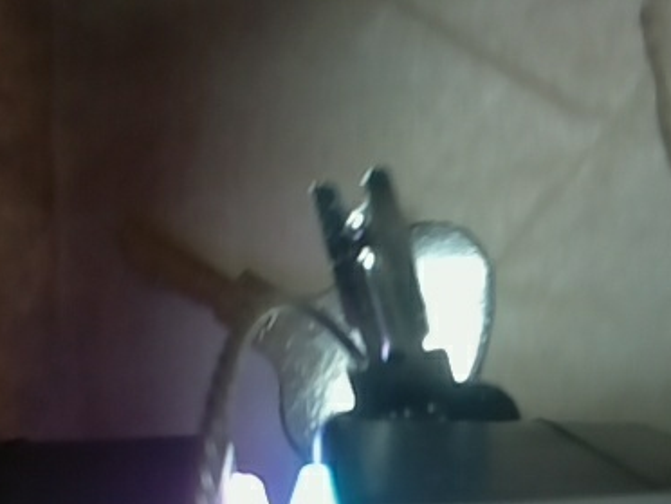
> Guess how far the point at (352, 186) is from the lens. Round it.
About 8 cm
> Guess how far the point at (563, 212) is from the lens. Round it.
About 7 cm
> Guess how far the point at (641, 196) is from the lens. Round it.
About 7 cm
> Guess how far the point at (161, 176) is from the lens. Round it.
About 9 cm
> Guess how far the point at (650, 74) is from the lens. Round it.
About 7 cm
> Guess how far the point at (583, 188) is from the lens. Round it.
About 7 cm
